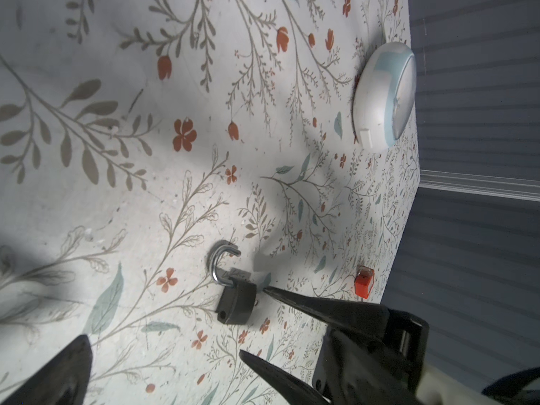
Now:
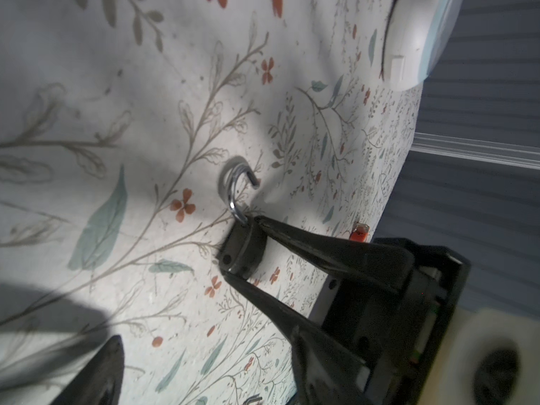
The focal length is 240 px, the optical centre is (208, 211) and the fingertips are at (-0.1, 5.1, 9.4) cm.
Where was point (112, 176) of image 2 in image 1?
[113, 270]
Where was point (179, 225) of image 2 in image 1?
[164, 294]
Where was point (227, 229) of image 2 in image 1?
[209, 291]
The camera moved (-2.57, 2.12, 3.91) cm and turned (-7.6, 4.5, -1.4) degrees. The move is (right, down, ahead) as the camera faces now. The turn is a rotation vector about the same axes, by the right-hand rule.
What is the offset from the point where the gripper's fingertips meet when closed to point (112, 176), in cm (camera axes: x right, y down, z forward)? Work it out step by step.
Same point in image 1: (113, 270)
Lens distortion: small, but non-square pixels can throw off triangulation
Depth ≈ 7.9 cm
Right of the camera = (x - centre x) * depth / focal length = (112 - 208) * 7.9 / 240 = -3.2 cm
Down from the camera = (y - centre y) * depth / focal length = (176 - 211) * 7.9 / 240 = -1.2 cm
From the fingertips = (right, down, depth) - fingertips = (-3.2, -1.2, 7.9) - (-0.1, 5.1, 9.4) = (-3.1, -6.3, -1.5) cm
Between the fingers? no
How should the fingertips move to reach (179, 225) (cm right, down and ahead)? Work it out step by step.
Same point in image 1: (164, 294)
Lens distortion: small, but non-square pixels can throw off triangulation
Depth ≈ 10.8 cm
Right of the camera = (x - centre x) * depth / focal length = (179 - 208) * 10.8 / 240 = -1.3 cm
Down from the camera = (y - centre y) * depth / focal length = (225 - 211) * 10.8 / 240 = 0.6 cm
From the fingertips = (right, down, depth) - fingertips = (-1.3, 0.6, 10.8) - (-0.1, 5.1, 9.4) = (-1.2, -4.5, 1.4) cm
Between the fingers? no
